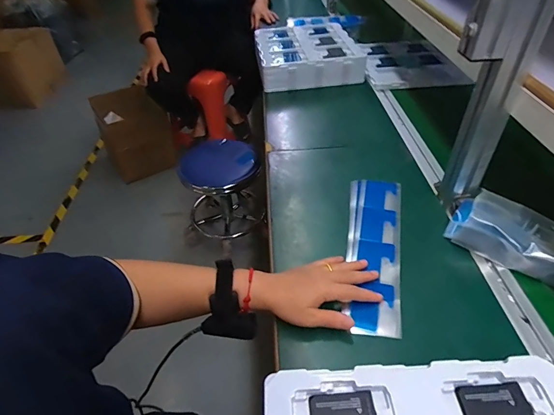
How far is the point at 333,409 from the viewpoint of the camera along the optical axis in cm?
32.4

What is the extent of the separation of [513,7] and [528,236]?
292 mm

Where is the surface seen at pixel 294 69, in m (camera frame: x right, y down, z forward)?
(0.044, -0.355, 0.902)

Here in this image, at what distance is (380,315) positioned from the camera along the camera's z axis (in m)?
0.452

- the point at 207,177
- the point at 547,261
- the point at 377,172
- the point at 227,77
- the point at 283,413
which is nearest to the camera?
the point at 283,413

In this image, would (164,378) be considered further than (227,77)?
No

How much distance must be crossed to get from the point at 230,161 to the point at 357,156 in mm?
638

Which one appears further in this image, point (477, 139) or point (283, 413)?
point (477, 139)

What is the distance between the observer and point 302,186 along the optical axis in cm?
68.4

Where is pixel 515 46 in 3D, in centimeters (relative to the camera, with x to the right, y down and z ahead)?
(28.1, -19.1, 41.4)

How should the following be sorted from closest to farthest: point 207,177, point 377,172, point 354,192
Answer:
point 354,192
point 377,172
point 207,177

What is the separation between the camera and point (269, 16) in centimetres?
139.8

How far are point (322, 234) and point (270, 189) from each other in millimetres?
126

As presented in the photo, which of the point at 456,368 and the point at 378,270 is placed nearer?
the point at 456,368

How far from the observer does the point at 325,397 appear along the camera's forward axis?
0.331 meters

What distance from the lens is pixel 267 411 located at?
1.056 feet

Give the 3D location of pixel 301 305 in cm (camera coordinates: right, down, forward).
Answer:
(3.1, 12.1, 43.1)

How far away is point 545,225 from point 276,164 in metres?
0.458

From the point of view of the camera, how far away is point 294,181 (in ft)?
2.263

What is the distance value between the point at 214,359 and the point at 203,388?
0.171 ft

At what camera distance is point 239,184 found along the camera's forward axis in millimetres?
1204

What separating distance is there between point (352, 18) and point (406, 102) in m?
0.445

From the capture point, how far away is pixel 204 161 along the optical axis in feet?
4.326
